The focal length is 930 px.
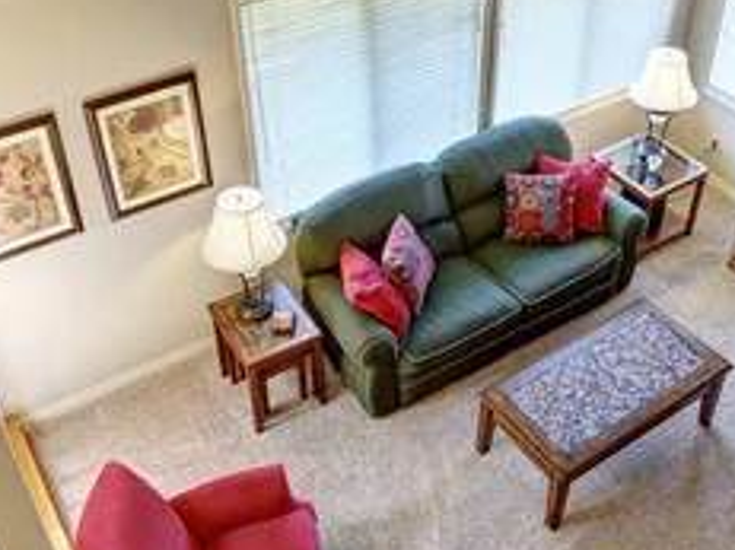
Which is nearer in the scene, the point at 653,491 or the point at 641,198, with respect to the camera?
the point at 653,491

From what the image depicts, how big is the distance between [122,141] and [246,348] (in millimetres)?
1108

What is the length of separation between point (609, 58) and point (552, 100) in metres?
0.46

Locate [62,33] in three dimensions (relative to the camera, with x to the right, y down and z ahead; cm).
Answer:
(-122, -98, 376)

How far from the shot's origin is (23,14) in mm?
3637

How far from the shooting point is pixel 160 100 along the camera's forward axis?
4.16 m

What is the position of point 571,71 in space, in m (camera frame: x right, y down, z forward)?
(1.25, -1.25, 5.50)

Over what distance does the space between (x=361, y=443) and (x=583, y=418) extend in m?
1.12

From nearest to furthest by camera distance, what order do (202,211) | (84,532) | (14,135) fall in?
1. (84,532)
2. (14,135)
3. (202,211)

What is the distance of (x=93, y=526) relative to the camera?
3.32 metres

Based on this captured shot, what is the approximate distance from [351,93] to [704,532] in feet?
8.83

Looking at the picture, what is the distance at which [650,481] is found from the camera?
434 centimetres

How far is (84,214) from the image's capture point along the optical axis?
4.26 meters

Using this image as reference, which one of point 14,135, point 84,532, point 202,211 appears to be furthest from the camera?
point 202,211

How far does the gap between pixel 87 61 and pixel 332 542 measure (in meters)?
2.32

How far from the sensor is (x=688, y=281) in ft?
17.6

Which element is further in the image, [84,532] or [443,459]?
[443,459]

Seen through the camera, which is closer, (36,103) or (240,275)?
(36,103)

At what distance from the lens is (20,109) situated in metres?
3.86

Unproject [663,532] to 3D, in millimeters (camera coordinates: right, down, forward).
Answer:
(1331, 1146, 4152)

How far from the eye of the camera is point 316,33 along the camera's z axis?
441cm

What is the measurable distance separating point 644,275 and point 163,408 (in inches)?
111

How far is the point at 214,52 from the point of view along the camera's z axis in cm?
419
